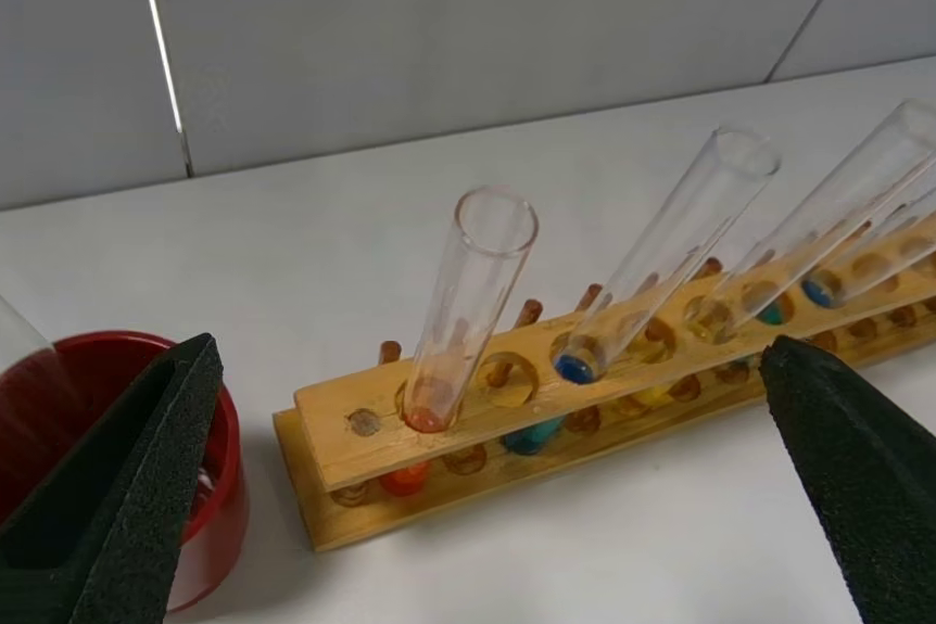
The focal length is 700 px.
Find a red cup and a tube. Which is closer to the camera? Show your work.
Red cup: pixel (110, 355), depth: about 23.1 cm
Tube: pixel (892, 157), depth: about 19.2 cm
Compare the depths: 19.2 < 23.1
Closer to the camera: tube
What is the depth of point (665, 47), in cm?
42.8
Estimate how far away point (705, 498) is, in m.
0.330
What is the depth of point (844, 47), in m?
0.498
